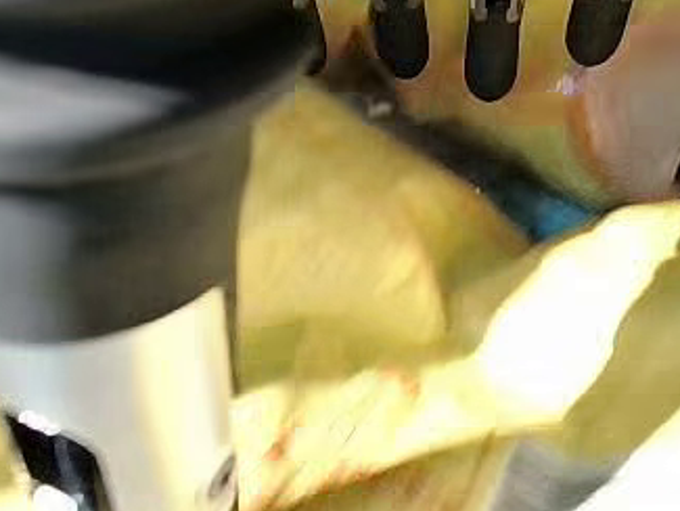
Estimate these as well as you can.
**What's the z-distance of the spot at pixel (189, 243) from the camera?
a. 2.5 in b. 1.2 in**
a.

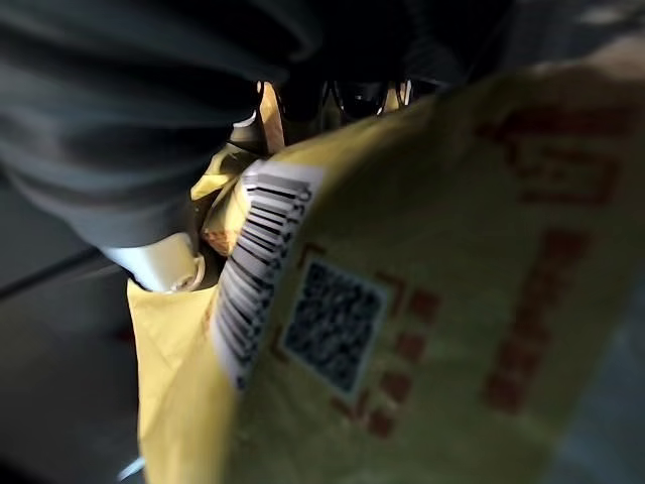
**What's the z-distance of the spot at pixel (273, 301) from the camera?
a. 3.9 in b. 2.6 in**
b.

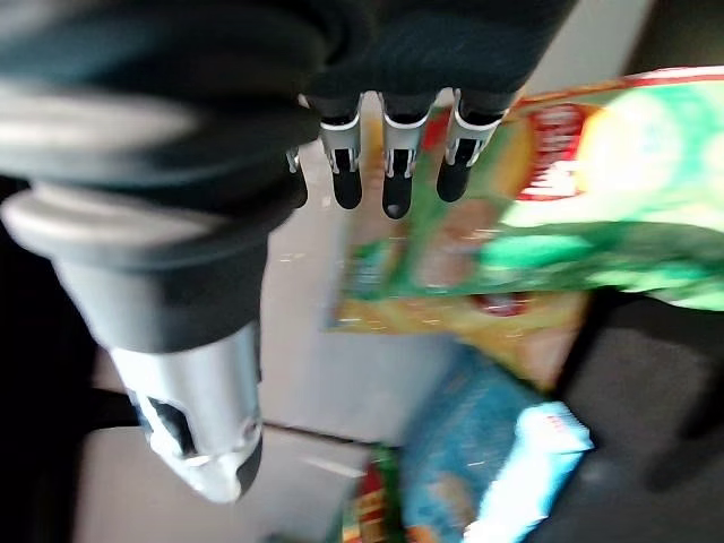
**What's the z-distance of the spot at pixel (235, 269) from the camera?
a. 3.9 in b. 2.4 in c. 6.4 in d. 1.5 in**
b.

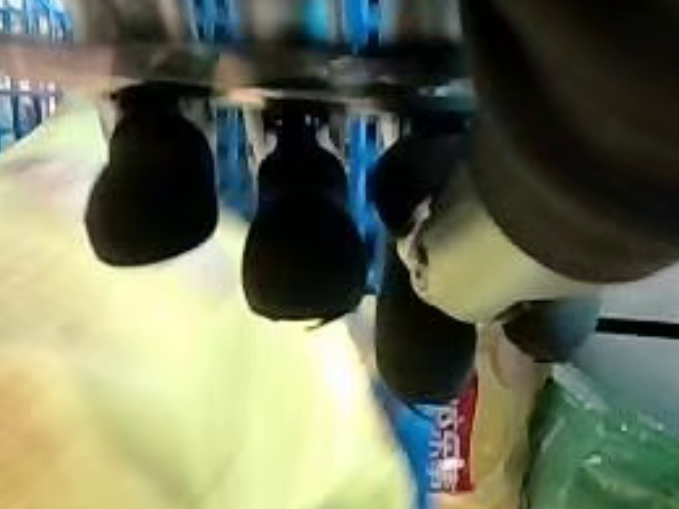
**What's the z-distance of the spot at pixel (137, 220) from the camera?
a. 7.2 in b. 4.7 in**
b.

